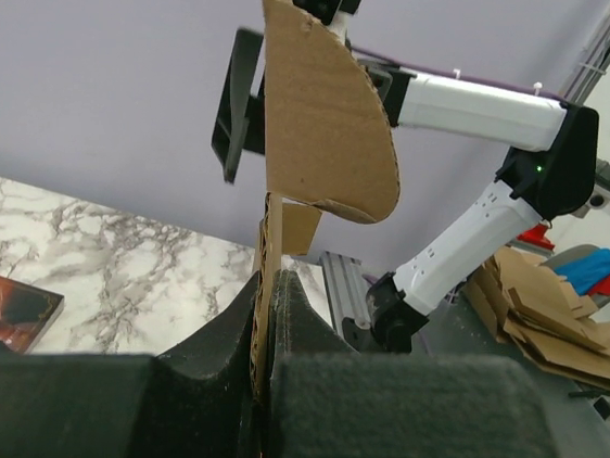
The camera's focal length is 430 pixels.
Work out how far the surface at column 322, row 152 is from the camera's viewpoint. Roughly is fine.

Approximately 110 mm.

How far does the camera sit from the surface at column 550, row 210? Roughly is fine.

Approximately 487 mm.

Is the surface at column 513, row 303 nearer the camera than the surface at column 530, row 232 is?

Yep.

